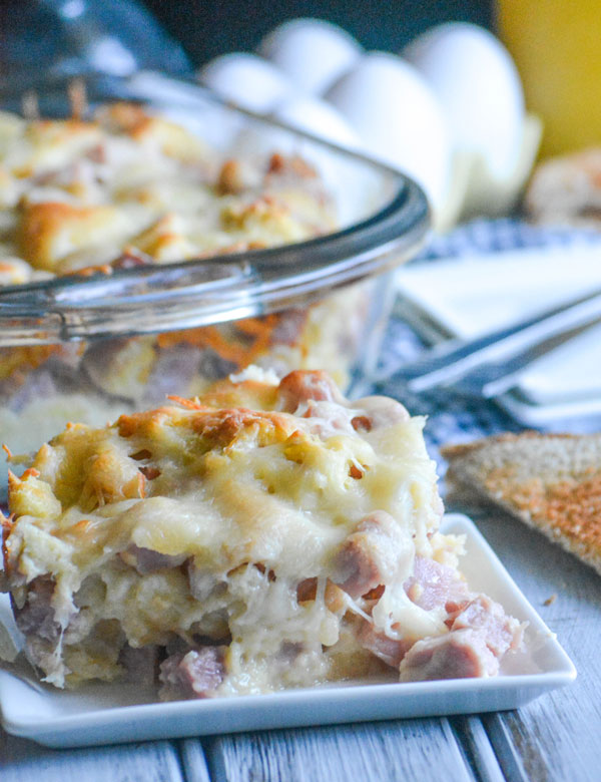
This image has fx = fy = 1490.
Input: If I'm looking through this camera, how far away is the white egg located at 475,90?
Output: About 47.0 cm
